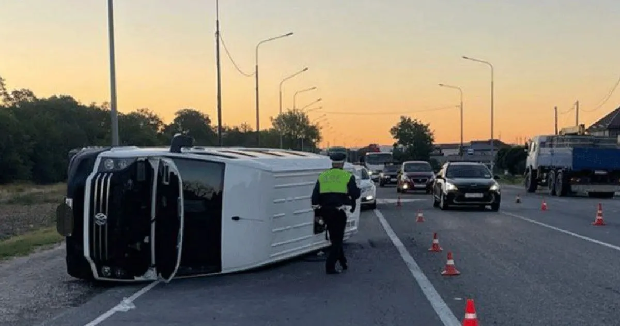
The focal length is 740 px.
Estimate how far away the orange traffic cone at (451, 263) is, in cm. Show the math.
Edges: (449, 251), (449, 275)
True size ≈ 33.6 cm
Size in the image = 275 - 251 = 24 px
Depth = focal length · true size / size in the image = 740 · 33.6 / 24 = 1036.0 cm
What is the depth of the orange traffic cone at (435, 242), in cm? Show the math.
Edges: (435, 232), (435, 252)
True size ≈ 34.1 cm
Size in the image = 252 - 232 = 20 px
Depth = focal length · true size / size in the image = 740 · 34.1 / 20 = 1261.7 cm
